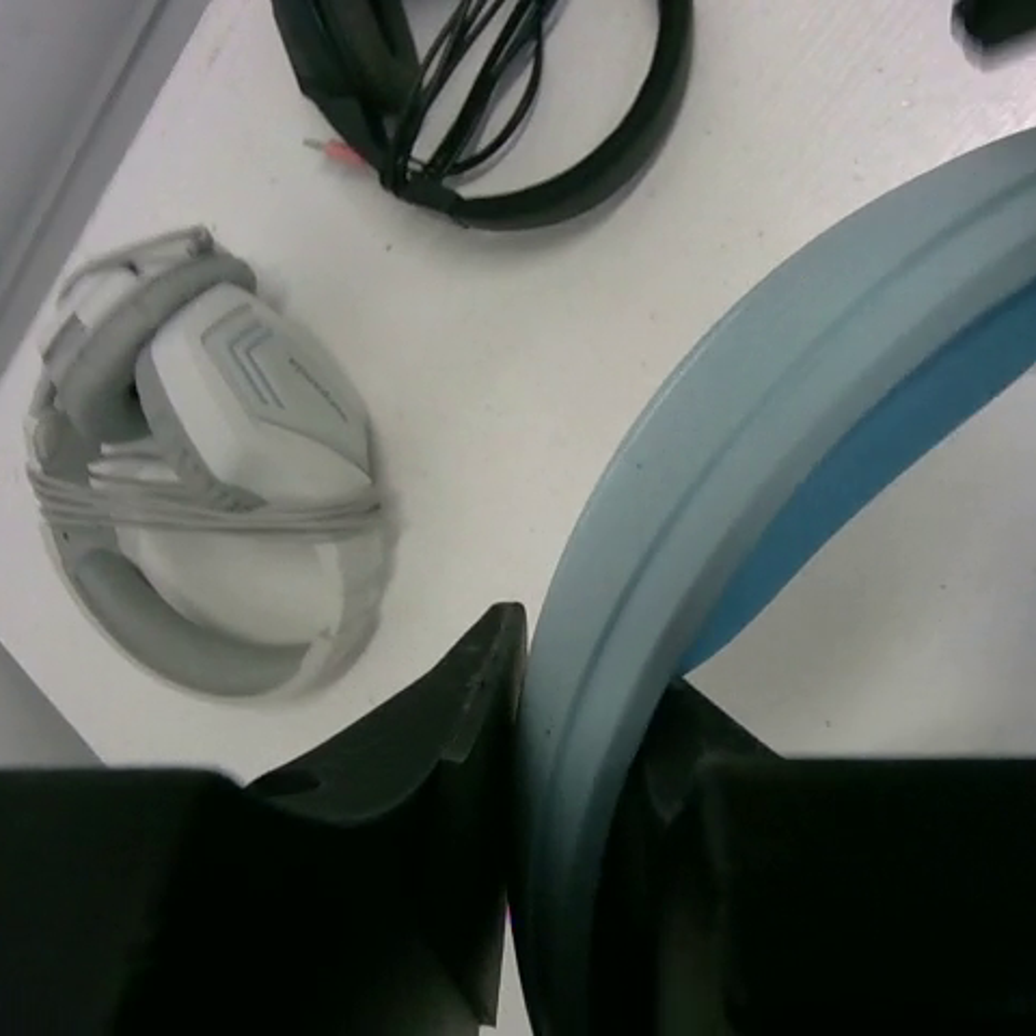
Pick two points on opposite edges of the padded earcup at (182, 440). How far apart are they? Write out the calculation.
True span ≈ 7.4 cm
Endpoints: (134, 374), (235, 511)
Span in pixels = √((235 - 134)² + (511 - 374)²) = 170 px
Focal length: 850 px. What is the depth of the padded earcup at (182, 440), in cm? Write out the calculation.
Depth = focal length × true span / span in pixels = 850 × 7.4 / 170 = 37.0 cm
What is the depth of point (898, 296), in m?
0.082
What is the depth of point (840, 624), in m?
0.373
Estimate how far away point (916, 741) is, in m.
0.368
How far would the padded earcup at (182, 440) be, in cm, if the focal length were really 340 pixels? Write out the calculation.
Depth = focal length × true span / span in pixels = 340 × 7.4 / 170 = 14.8 cm
